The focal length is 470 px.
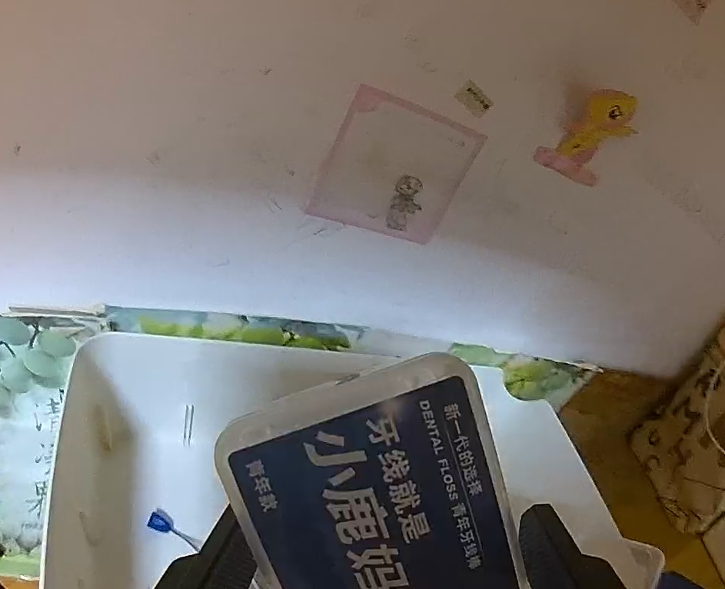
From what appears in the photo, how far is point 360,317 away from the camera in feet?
0.896

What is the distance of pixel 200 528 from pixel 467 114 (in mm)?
263

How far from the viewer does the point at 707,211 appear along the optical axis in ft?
0.934

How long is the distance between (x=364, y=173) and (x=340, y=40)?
6.6 cm

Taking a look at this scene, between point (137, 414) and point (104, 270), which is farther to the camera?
point (137, 414)

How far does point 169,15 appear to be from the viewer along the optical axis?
0.509ft

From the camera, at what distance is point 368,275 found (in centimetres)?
25.8

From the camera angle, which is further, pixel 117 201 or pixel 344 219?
pixel 344 219

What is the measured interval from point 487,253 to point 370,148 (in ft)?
0.316

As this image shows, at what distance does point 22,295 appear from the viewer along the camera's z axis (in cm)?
20.1

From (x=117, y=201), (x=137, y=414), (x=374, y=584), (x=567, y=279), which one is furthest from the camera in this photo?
(x=567, y=279)

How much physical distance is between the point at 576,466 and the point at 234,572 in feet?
0.852

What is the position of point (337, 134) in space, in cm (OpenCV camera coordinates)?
(-1.2, -7.3, 20.7)

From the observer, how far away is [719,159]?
25.6cm

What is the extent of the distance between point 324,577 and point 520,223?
0.734 ft

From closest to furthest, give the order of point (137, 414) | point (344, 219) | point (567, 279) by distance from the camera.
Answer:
point (344, 219) → point (137, 414) → point (567, 279)

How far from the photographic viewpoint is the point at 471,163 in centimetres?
23.1

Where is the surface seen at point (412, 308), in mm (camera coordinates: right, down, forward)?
(29, 8, 280)

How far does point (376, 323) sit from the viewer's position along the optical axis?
27.9 cm

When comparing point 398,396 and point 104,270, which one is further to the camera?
point 104,270

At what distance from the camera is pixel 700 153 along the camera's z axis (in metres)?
0.250

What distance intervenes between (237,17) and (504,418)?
12.54 inches

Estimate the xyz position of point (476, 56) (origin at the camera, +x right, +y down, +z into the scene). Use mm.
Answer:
(50, -113, 196)
